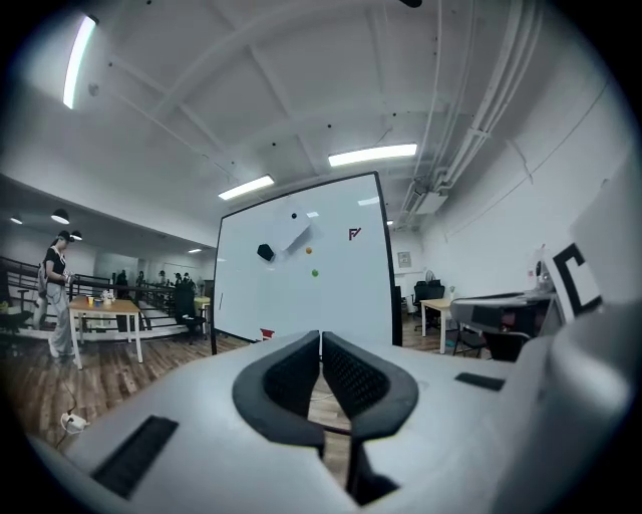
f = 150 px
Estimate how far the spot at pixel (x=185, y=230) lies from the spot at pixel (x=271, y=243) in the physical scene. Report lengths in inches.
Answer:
Roughly 137.7 in in a straight line.
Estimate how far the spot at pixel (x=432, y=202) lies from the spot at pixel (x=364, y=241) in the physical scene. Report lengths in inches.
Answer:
Roughly 138.1 in in a straight line.
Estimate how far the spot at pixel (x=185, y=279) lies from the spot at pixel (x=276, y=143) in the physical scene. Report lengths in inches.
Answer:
Roughly 157.8 in in a straight line.
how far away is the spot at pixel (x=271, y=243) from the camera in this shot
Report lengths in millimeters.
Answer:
876 mm, roughly.
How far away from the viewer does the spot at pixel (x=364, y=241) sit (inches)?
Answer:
It's about 26.5 in away.
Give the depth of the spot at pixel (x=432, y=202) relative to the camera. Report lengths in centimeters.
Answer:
The camera is 293.6 cm from the spot at pixel (x=432, y=202).
